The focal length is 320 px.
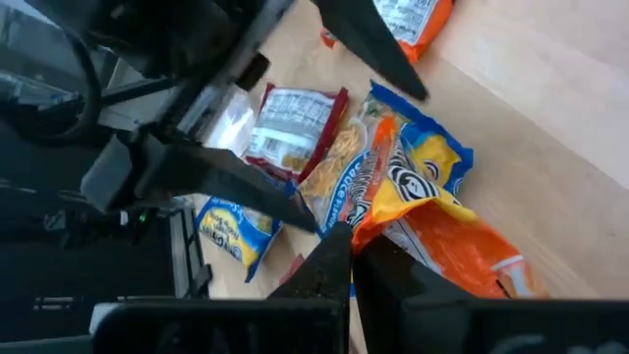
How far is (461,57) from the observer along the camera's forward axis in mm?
250

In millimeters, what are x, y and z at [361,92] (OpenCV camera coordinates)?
(46, -87, 322)

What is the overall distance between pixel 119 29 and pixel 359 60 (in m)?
0.252

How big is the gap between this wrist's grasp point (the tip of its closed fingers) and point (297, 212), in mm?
42

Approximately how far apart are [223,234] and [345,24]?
0.967 ft

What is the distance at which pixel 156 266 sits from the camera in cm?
246.0

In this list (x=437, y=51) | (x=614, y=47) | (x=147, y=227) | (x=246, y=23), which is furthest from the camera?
(x=147, y=227)

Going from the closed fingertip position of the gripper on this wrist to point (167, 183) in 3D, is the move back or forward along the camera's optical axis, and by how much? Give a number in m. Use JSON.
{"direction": "forward", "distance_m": 0.032}

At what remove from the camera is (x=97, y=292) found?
6.853 feet

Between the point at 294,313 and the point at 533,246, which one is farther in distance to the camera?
the point at 533,246

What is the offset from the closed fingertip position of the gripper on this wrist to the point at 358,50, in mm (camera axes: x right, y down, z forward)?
(10, -79, 40)

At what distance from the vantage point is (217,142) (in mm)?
550

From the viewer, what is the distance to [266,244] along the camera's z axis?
1.123 ft

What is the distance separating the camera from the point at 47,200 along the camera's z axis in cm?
218.8

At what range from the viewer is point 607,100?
17.8 cm

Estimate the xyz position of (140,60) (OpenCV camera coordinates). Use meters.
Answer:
(-0.074, -0.050, 0.133)

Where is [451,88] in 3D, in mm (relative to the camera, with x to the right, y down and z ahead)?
(108, -72, 251)

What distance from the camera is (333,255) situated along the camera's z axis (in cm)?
7.7

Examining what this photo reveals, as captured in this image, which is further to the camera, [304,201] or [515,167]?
[304,201]

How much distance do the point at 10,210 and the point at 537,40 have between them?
2792mm

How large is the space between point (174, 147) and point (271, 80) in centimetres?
35.1

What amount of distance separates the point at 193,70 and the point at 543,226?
0.211 meters

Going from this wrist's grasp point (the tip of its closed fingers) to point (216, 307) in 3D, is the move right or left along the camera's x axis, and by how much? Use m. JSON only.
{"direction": "left", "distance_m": 0.021}

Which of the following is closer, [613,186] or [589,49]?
[613,186]

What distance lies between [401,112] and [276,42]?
309mm

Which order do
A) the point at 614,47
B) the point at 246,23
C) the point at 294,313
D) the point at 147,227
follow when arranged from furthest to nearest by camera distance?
1. the point at 147,227
2. the point at 614,47
3. the point at 246,23
4. the point at 294,313

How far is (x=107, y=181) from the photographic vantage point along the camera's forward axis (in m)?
0.140
